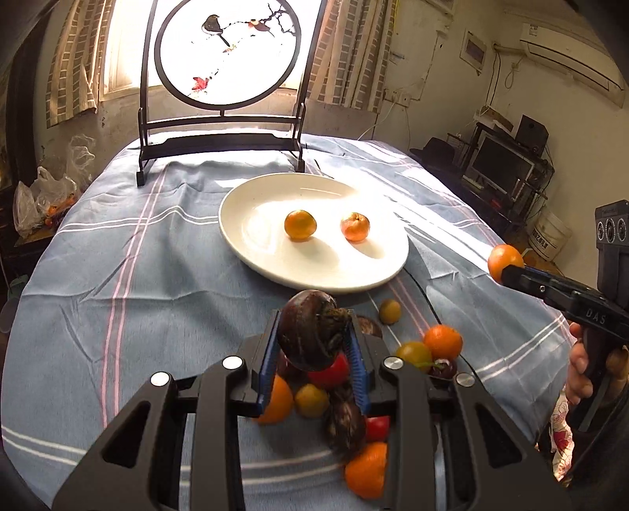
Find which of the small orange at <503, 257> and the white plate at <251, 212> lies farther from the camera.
the white plate
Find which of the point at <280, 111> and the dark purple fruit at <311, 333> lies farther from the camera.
the point at <280, 111>
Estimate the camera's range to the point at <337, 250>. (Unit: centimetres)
about 31.4 cm
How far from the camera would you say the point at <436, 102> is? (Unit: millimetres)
about 1170 mm
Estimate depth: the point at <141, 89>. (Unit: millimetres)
about 294 mm
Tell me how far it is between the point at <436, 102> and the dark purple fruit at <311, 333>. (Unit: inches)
about 66.9 in
